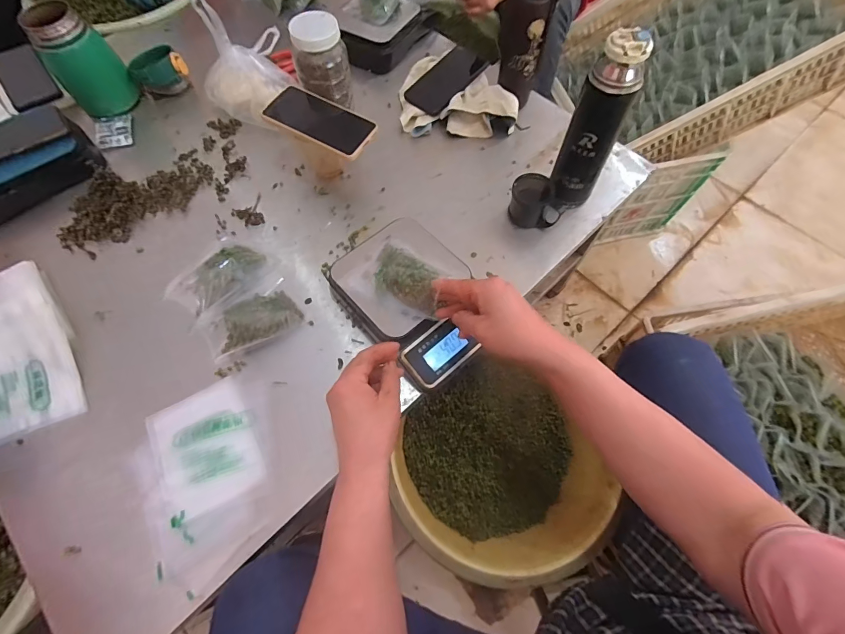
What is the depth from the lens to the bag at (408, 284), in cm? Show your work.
Edges: (377, 260), (436, 295)
Actual size parallel to the image plane ≈ 8.6 cm
Size in pixels = √((436 − 377)² + (295 − 260)²) = 69 px
Focal length ≈ 390 px
Distance = focal length × actual size ÷ size in pixels = 390 × 8.6 ÷ 69 = 48.6 cm
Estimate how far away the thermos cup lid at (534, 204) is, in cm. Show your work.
Edges: (534, 173), (534, 228)
Actual size parallel to the image plane ≈ 8.4 cm
Size in pixels = 228 − 173 = 55 px
Distance = focal length × actual size ÷ size in pixels = 390 × 8.4 ÷ 55 = 59.6 cm
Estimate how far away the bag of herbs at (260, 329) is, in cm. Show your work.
Edges: (206, 340), (296, 303)
Actual size parallel to the image plane ≈ 13.0 cm
Size in pixels = √((296 − 206)² + (340 − 303)²) = 97 px
Distance = focal length × actual size ÷ size in pixels = 390 × 13.0 ÷ 97 = 52.3 cm
